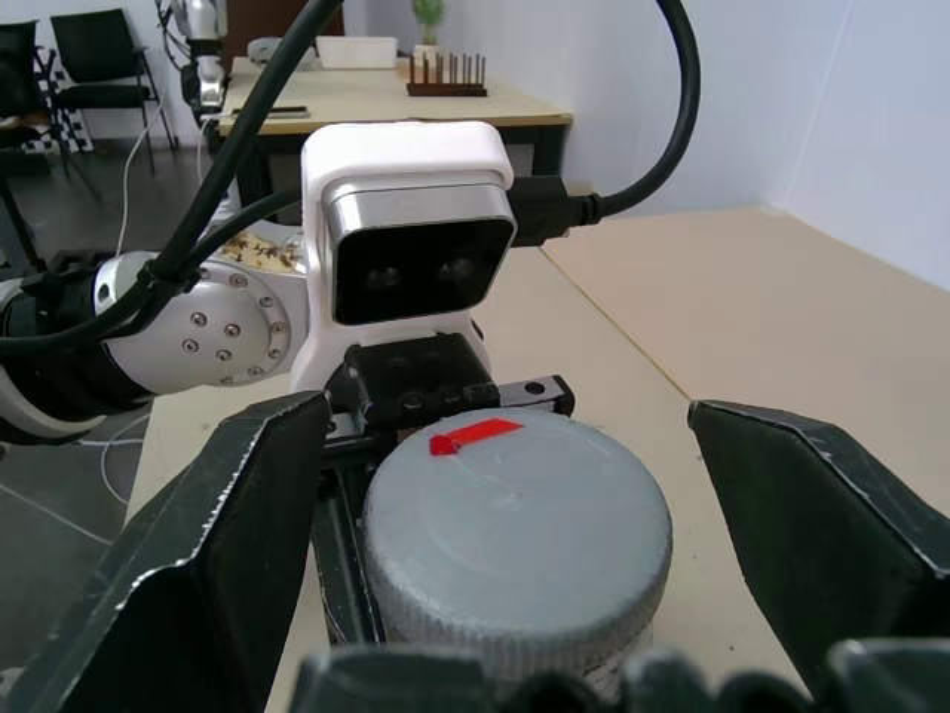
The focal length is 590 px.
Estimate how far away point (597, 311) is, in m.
0.560
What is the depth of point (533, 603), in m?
0.078
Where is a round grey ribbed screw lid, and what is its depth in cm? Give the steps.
Location: (520, 548)
Endpoints: (372, 482), (660, 598)
Size in pixels = √((660 − 372)² + (598 − 482)²) = 310 px
True size ≈ 4.8 cm
Distance = focal length × true size ÷ size in pixels = 590 × 4.8 ÷ 310 = 9.1 cm
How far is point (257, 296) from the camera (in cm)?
22.1
